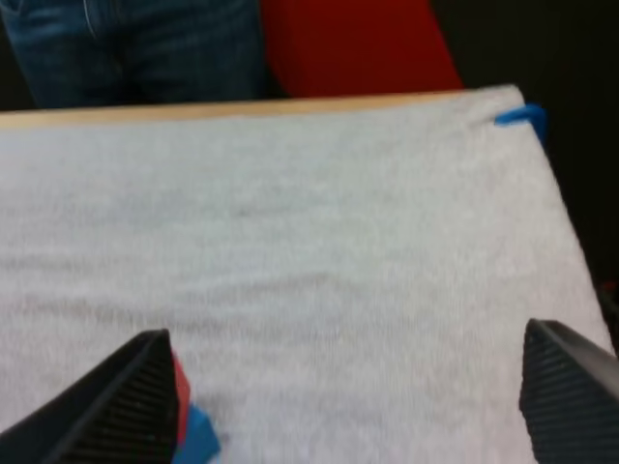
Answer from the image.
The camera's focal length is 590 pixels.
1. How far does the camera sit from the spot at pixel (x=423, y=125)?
24.6 inches
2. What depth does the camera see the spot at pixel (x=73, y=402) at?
3.3 inches
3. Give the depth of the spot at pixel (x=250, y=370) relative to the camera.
16.0 inches
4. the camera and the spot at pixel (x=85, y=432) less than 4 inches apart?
Yes
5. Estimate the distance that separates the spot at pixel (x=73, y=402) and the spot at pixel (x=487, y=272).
16.1 inches
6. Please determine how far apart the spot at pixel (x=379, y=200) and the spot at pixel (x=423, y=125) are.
5.3 inches
